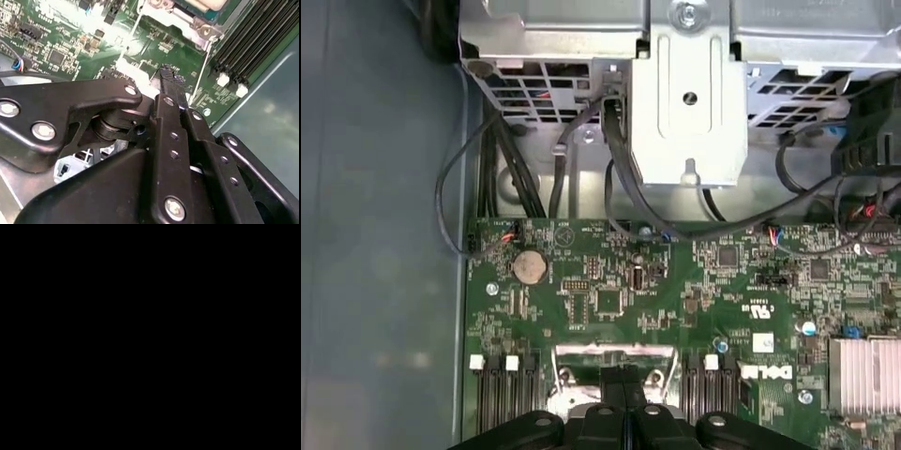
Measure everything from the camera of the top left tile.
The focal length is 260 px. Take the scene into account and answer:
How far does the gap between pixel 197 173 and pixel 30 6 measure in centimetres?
18.4

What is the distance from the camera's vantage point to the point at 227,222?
73mm

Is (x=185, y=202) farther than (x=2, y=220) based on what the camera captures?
No

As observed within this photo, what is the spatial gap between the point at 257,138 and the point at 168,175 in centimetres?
15.1

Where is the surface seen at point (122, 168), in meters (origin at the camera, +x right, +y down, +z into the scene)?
(-0.008, 0.017, 0.077)

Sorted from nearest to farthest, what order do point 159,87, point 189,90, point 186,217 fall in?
point 186,217
point 159,87
point 189,90

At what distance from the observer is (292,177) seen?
160mm

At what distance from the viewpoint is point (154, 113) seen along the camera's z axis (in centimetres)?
10.7

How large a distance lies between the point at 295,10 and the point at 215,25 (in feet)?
0.205

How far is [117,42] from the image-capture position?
213 mm

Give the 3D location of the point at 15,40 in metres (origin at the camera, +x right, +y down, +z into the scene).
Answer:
(-0.114, -0.061, 0.213)

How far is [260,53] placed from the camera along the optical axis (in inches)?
8.43

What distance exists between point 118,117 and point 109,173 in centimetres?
3.9

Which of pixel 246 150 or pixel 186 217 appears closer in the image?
pixel 186 217

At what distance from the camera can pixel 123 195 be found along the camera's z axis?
68mm

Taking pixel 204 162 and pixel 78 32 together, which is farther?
pixel 78 32

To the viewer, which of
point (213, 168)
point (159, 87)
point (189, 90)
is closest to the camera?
point (213, 168)

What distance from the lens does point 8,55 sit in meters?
0.222

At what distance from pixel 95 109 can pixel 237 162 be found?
0.210ft

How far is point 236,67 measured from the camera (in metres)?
0.220

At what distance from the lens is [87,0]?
0.180 meters

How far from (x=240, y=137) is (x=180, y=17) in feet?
0.365

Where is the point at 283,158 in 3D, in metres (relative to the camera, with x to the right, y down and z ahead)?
(0.089, 0.031, 0.172)
